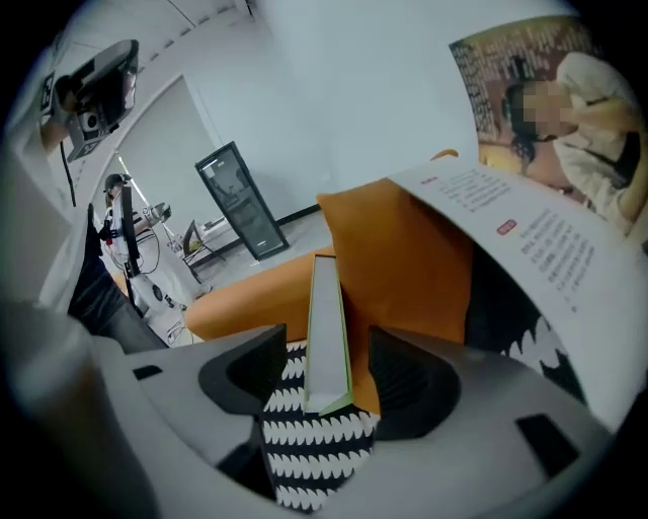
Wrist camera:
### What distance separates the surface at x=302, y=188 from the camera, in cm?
178

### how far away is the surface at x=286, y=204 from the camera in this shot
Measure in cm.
192

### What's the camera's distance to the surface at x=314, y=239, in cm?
165

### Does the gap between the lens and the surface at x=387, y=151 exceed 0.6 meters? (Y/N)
Y.

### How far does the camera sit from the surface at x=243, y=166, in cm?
102

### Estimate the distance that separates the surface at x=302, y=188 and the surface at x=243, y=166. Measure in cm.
85

